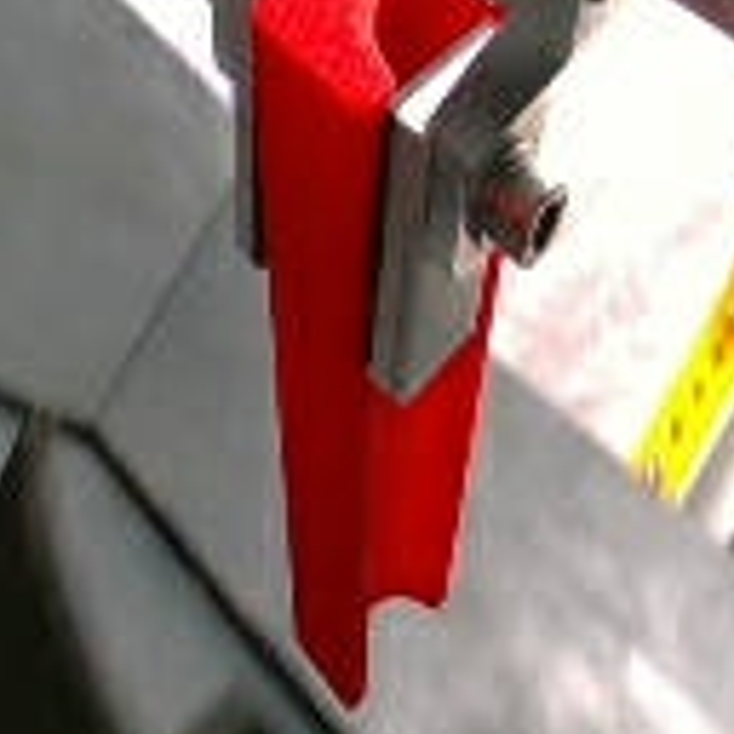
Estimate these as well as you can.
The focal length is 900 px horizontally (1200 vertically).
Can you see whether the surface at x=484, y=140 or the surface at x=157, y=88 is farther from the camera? surface at x=157, y=88
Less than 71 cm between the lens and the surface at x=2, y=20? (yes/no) yes
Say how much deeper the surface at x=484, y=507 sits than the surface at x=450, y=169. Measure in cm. 32.8
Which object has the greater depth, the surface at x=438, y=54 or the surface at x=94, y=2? surface at x=94, y=2
